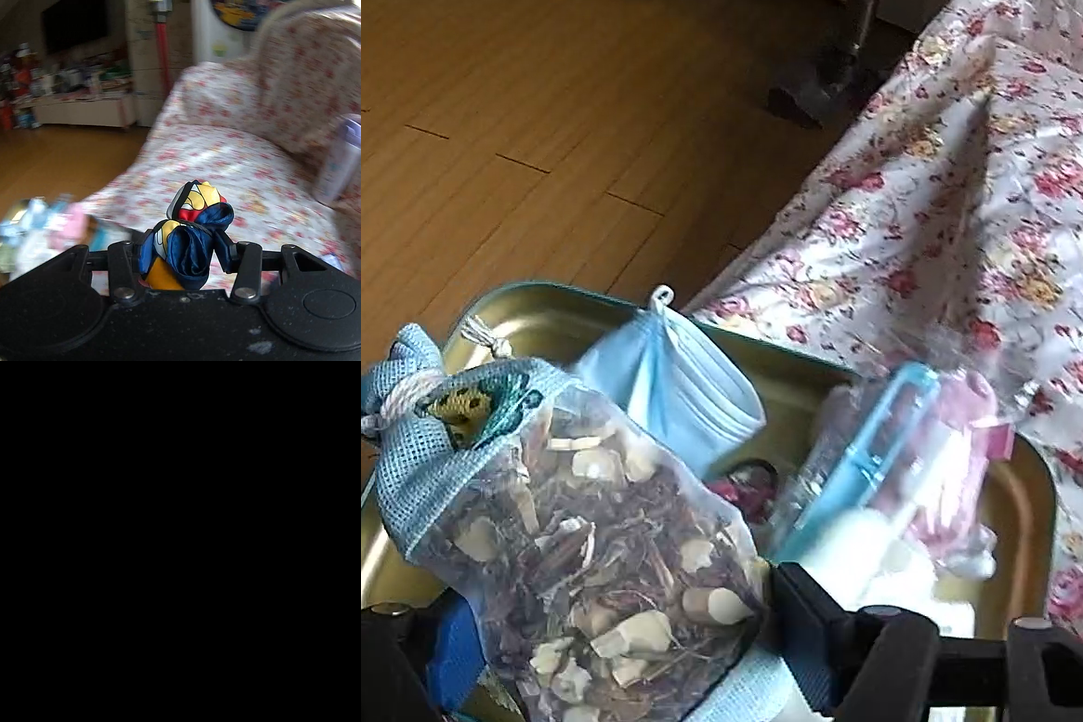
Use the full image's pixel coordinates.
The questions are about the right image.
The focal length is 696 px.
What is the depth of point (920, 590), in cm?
24.4
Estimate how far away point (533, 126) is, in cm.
103.5
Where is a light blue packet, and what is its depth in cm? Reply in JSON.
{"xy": [858, 461], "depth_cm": 26.7}
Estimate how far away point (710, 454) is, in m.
0.310
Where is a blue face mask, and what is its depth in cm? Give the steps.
Position in the image: (682, 385)
Opposite edges: (618, 328), (731, 455)
Size in the image = √((731 - 618)² + (455 - 328)²) = 170 px
Physical size ≈ 7.8 cm
Distance from the camera = focal length × physical size / size in the image = 696 × 7.8 / 170 = 31.9 cm
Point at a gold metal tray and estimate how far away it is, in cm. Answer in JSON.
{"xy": [1029, 498], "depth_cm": 30.5}
